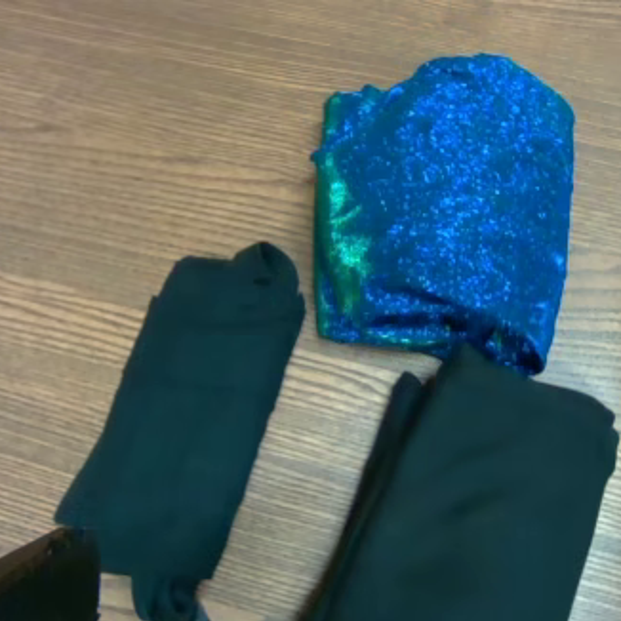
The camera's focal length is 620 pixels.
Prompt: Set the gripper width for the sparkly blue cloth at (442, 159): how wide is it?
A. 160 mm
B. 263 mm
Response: A. 160 mm

